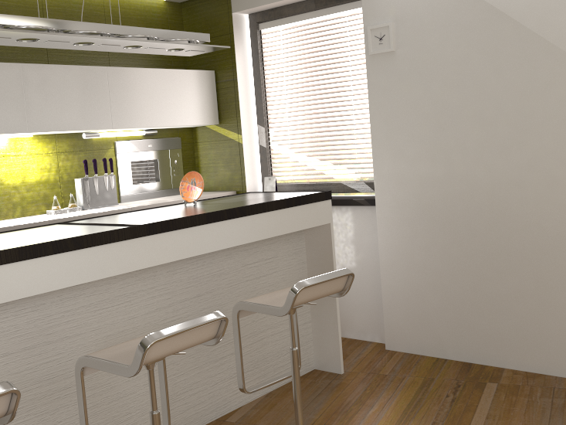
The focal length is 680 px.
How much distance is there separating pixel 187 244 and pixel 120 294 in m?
0.38

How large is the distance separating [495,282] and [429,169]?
2.57 ft

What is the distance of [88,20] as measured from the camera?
492cm

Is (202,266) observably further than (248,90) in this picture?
No

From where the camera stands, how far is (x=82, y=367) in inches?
98.1

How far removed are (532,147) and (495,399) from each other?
140 centimetres

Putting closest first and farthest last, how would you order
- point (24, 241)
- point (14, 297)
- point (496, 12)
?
point (14, 297) < point (24, 241) < point (496, 12)

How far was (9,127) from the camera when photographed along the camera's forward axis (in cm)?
411

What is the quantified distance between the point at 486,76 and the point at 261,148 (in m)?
2.05

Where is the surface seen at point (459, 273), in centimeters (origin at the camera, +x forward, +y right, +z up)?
(427, 108, -37)

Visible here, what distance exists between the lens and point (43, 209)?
4663mm

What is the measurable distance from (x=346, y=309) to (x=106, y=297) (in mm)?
2258

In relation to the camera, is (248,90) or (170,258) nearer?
(170,258)

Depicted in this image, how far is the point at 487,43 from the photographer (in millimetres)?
3960

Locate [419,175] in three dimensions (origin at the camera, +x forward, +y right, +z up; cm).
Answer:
(435, 86, 23)

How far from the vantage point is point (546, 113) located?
12.5 feet

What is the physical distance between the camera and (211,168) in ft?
18.5

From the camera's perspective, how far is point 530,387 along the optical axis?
12.6 ft

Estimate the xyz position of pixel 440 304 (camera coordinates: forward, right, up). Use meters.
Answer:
(4.37, 0.99, -0.58)

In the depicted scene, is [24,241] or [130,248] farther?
[130,248]

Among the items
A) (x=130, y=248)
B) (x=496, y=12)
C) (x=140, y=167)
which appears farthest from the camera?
(x=140, y=167)

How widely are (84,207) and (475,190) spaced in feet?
8.56

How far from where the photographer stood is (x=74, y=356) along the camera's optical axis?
3013 millimetres
